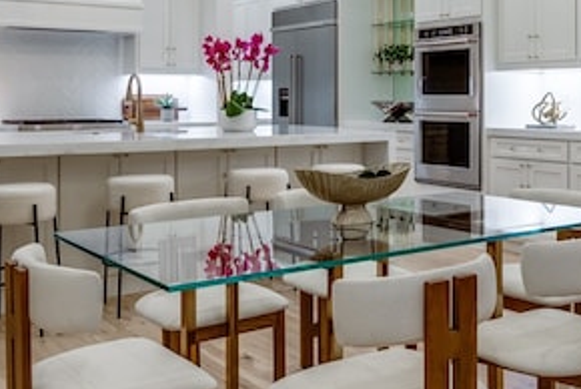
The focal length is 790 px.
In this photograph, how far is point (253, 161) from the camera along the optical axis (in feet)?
15.6

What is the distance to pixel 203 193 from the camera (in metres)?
4.60

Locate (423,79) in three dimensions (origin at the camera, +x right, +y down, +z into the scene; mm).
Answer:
(1076, -933, 6269)

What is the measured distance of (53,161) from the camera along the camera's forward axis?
4.15 meters

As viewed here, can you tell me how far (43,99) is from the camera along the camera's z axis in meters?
7.17

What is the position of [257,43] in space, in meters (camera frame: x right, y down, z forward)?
(-0.17, -0.79, 4.04)

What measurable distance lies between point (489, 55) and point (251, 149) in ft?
7.03

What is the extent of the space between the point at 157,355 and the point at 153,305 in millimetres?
467

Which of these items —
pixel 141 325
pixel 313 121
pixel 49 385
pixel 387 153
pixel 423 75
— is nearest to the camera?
pixel 49 385

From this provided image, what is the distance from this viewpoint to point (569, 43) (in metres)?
5.25

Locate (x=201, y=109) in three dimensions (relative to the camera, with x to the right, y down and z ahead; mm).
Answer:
(-895, -864, 7881)

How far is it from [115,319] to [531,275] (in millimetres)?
2527

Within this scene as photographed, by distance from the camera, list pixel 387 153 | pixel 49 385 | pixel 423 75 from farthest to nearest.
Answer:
pixel 423 75 > pixel 387 153 > pixel 49 385

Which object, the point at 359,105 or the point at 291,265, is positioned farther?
the point at 359,105

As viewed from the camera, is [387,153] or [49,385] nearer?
[49,385]

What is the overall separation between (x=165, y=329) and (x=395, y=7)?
553 cm

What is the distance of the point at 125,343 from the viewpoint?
2.13 metres

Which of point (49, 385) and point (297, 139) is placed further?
point (297, 139)

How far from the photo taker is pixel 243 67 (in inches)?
335

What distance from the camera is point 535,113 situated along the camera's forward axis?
5.82 meters

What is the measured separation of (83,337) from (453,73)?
3.52 m

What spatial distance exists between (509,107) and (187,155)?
9.07ft

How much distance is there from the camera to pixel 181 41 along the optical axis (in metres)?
7.34
